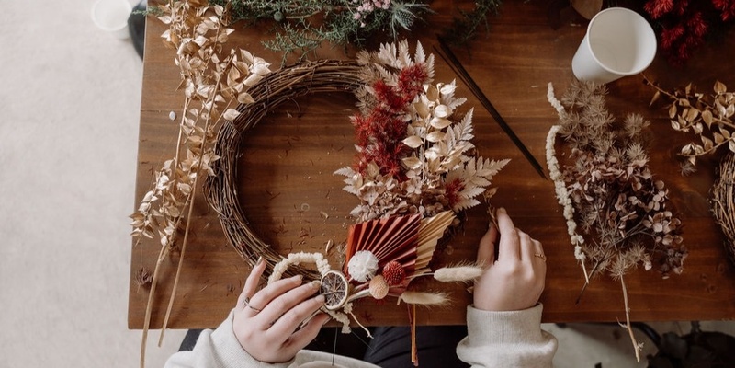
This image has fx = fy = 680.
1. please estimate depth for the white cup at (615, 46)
84.6 centimeters
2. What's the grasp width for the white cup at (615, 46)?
8.6 centimeters
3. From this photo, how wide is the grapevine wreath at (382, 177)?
34.6 centimeters
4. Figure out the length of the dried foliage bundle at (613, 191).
34.4 centimeters
